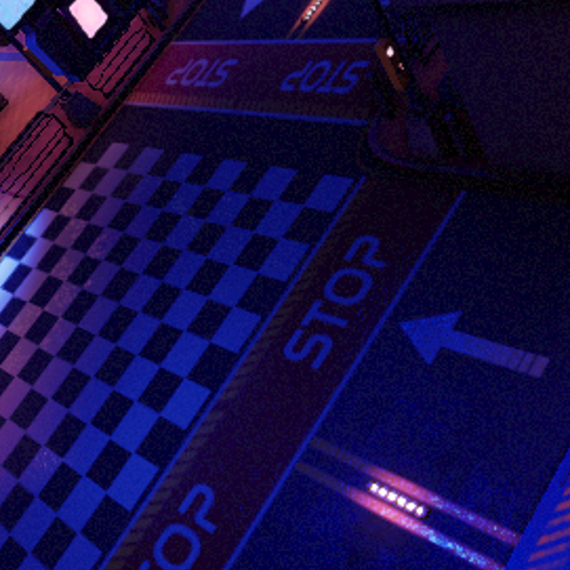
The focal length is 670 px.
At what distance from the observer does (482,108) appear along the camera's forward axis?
11.5 m

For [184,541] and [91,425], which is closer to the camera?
[184,541]

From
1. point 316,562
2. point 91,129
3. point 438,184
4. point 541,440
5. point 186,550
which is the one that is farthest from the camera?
point 91,129

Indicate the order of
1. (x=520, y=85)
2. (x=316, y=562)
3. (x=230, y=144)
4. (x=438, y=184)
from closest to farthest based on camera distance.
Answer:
(x=316, y=562) → (x=520, y=85) → (x=438, y=184) → (x=230, y=144)

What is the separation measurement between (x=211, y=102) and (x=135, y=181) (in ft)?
10.1

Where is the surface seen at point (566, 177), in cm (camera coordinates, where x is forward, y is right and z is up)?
(1150, 485, 179)

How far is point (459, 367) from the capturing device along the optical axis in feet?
34.9

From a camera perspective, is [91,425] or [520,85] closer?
[520,85]

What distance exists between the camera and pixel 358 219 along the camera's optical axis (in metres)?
14.2

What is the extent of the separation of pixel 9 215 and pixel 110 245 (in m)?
5.53

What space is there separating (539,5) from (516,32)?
61 centimetres

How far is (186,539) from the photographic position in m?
11.6

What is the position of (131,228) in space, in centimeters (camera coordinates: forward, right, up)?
(1897, -382, 126)

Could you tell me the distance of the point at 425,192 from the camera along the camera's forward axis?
44.7 feet

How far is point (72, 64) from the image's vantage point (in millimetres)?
9055

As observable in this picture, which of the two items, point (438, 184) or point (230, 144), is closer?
point (438, 184)

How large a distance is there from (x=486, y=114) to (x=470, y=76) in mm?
744

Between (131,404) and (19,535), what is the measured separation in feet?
11.4

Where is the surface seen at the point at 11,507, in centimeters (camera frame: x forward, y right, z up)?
(1478, -576, -486)

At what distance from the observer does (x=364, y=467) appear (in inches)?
412

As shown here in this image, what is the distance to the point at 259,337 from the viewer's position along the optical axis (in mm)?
13730

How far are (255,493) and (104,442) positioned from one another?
4411mm

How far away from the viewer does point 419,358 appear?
36.8 ft
